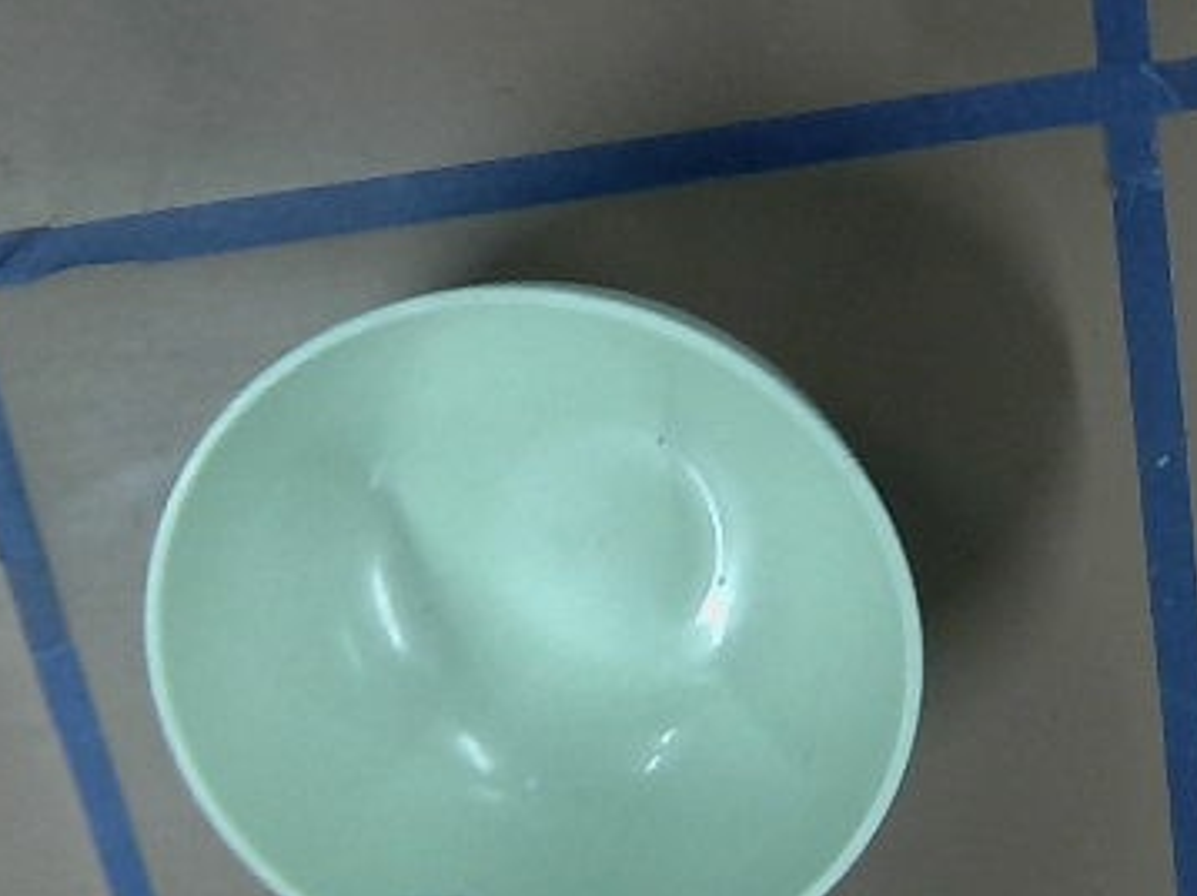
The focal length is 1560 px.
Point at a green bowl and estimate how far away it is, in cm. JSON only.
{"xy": [536, 620], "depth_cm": 32.4}
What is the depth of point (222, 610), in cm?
28.5
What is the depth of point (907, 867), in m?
0.34
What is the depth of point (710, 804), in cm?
31.1
